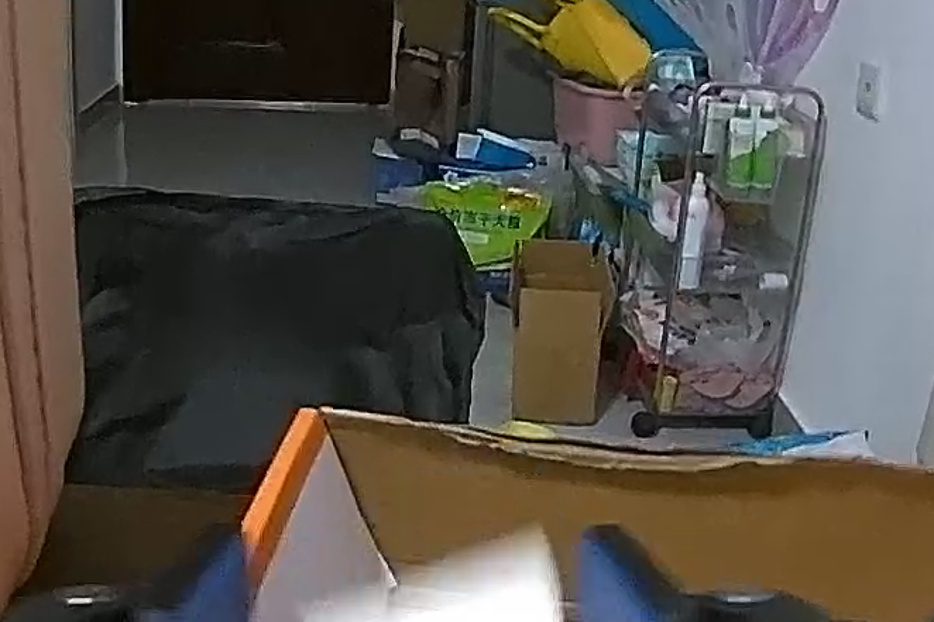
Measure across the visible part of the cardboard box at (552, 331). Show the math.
Real span ~ 16.3 cm
Edges: (515, 331), (602, 332)
Span in the image = sqrt((602 - 515)**2 + (332 - 331)**2) = 87 px
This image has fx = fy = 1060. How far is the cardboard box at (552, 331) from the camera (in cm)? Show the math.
Distance from the camera = focal length * real span / span in the image = 1060 * 16.3 / 87 = 198.6 cm
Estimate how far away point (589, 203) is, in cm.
235.4
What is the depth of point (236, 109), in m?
4.402
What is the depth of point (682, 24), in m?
2.068
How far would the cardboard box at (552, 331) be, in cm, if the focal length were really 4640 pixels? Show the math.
Distance from the camera = focal length * real span / span in the image = 4640 * 16.3 / 87 = 869.3 cm
